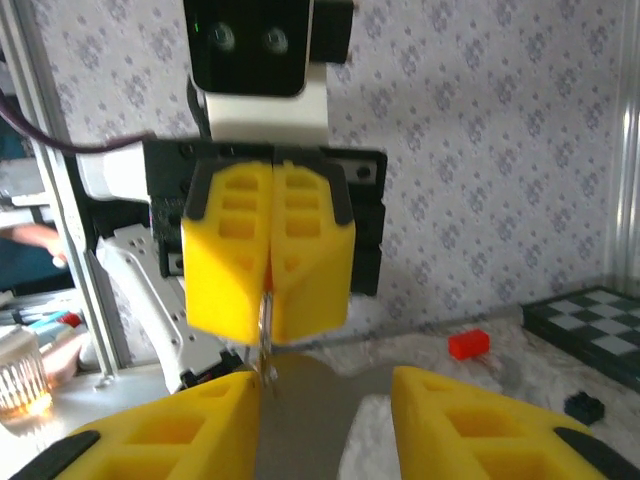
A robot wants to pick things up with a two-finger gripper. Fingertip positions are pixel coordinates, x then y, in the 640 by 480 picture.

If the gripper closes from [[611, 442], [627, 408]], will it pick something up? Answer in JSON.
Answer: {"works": false, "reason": "misses"}

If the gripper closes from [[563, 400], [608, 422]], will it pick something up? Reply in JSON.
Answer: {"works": true}

